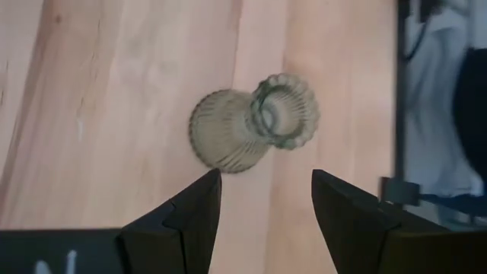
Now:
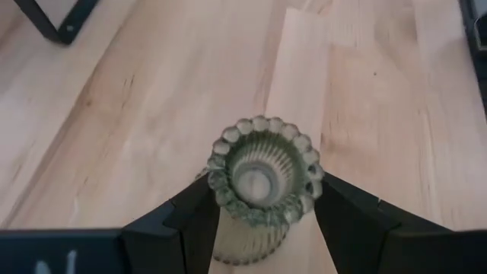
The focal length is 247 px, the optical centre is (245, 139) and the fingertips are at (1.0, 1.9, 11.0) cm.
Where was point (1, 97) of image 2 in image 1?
out of view
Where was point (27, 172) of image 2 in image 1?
[16, 96]
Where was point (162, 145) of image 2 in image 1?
[149, 69]
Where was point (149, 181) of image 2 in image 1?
[144, 102]
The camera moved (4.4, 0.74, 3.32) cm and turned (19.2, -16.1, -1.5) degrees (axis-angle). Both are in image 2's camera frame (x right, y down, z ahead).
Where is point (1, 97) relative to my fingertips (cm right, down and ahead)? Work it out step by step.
Same point in image 1: out of view, so can't triangulate
Depth ≈ 17.5 cm
Right of the camera ≈ -17.5 cm
Down from the camera ≈ -3.0 cm
From the fingertips = (right, down, depth) − fingertips = (-17.5, -3.0, 17.5) − (1.0, 1.9, 11.0) = (-18.5, -4.9, 6.5) cm
Between the fingers? no
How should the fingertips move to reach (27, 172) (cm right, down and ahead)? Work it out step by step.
Same point in image 1: (16, 96)
Lens distortion: small
Without the rotation = (16, 96) rotated by (-19.2, 16.1, 1.5) degrees = (121, 176)
Shift in x = 121 − 27 = 94 px
Pixels from centre = 121 − 245 = -124 px
Depth = (focal length × move right − pixels from centre × move ahead) / shift = (247 × 4.4 − (-124) × 3.32) / 94 = (1086.8 − (-411.68)) / 94 = 1498.48 / 94 = 15.9 cm
Right of the camera ≈ -14.2 cm
Down from the camera ≈ 2.2 cm
From the fingertips = (right, down, depth) − fingertips = (-14.2, 2.2, 15.9) − (1.0, 1.9, 11.0) = (-15.2, 0.3, 4.9) cm
Between the fingers? no
